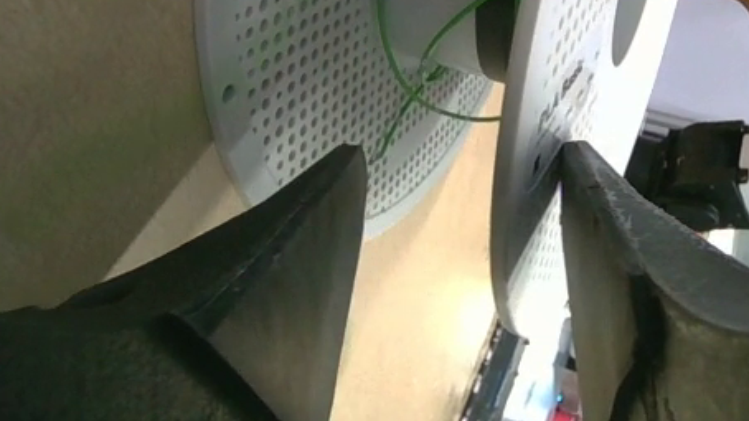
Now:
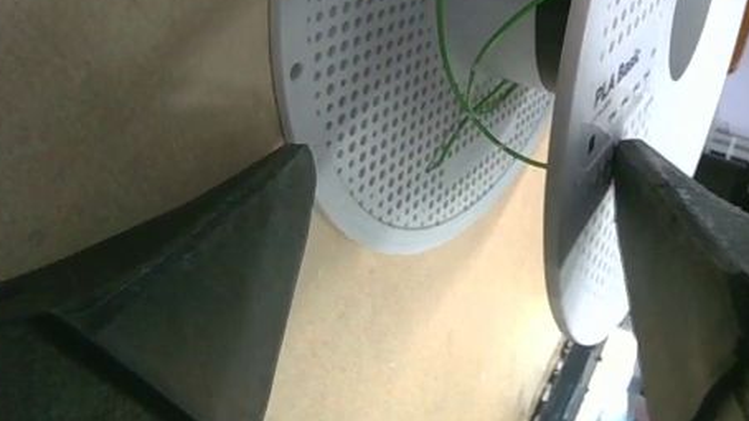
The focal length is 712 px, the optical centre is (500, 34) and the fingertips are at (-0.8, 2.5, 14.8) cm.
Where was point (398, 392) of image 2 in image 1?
[339, 393]
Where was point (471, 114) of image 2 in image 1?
[414, 97]
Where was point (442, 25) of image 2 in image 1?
[383, 23]
